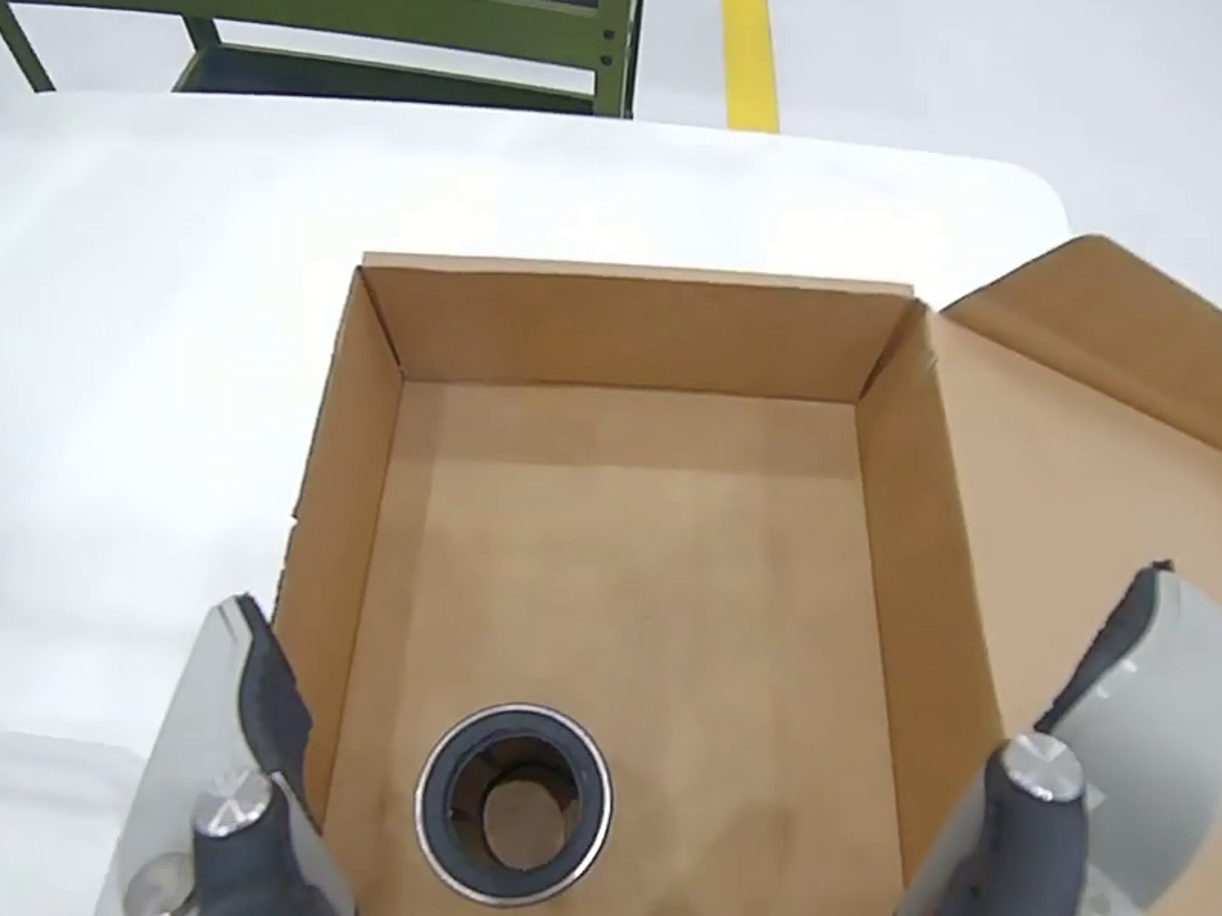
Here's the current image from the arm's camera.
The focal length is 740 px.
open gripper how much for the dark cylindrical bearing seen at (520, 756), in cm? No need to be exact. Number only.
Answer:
5
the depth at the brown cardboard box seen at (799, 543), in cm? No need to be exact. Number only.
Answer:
30
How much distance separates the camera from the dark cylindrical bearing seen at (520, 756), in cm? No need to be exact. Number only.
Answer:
21
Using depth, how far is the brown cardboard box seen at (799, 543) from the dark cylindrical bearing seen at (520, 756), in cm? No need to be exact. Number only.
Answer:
14
